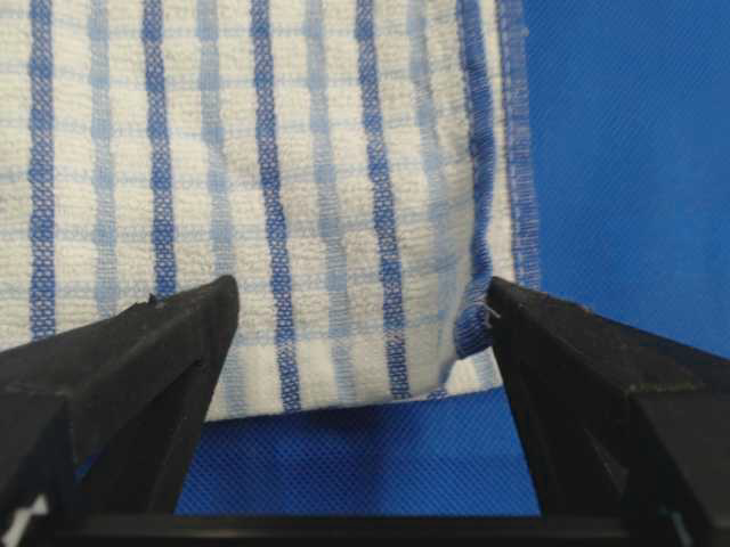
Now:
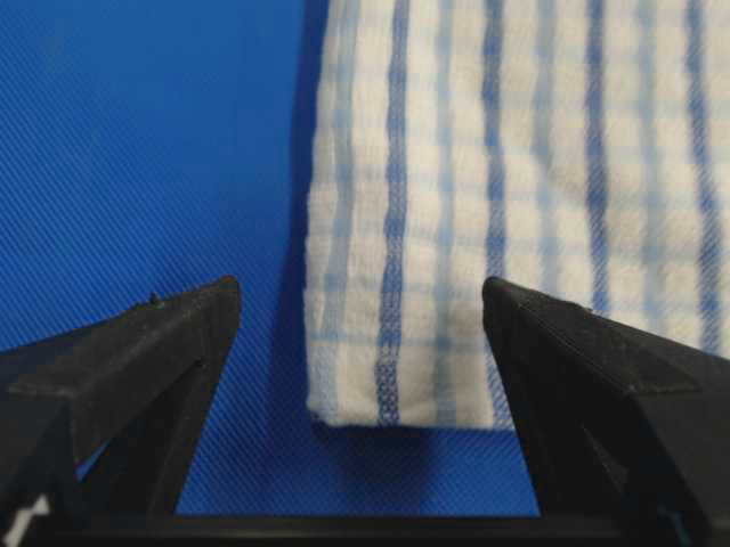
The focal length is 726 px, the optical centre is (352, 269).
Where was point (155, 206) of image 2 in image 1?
out of view
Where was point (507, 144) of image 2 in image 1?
[171, 130]
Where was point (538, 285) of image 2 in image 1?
[210, 272]
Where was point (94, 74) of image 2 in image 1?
out of view
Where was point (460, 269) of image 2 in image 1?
[125, 267]
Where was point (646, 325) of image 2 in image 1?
[331, 303]
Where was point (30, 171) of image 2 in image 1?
out of view
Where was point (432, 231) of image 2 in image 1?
[88, 230]
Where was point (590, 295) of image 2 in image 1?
[269, 277]
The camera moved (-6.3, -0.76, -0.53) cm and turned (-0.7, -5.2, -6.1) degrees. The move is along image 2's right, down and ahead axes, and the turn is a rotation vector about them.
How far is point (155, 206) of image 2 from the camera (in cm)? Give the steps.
Match in image 1: out of view, so can't triangulate
Depth by eye: about 18.0 cm
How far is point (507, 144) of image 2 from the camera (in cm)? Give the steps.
Match in image 1: (171, 130)
Lens distortion: small
With the camera's turn undone = (171, 130) rotated by (0.7, 5.2, 6.1) degrees = (255, 109)
Shift in x = 255 - 507 = -252 px
Pixels from centre = 255 - 352 = -97 px
Depth = (focal length * move right - pixels from centre * move ahead) / shift = (726 * (-6.3) - (-97) * (-0.53)) / (-252) = (-4573.8 - 51.41) / (-252) = -4625.21 / (-252) = 18.4 cm
